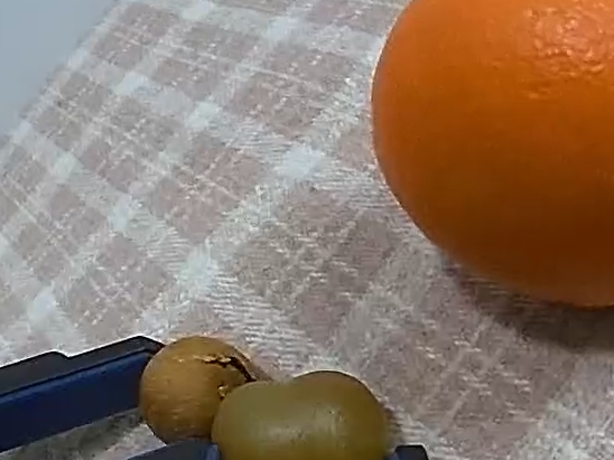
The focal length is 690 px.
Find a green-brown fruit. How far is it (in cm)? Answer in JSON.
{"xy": [186, 383], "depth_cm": 13.8}
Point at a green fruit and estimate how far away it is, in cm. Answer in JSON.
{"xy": [304, 443], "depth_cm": 11.5}
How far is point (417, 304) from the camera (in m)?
0.141
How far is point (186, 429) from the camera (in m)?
0.138
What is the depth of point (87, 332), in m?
0.189
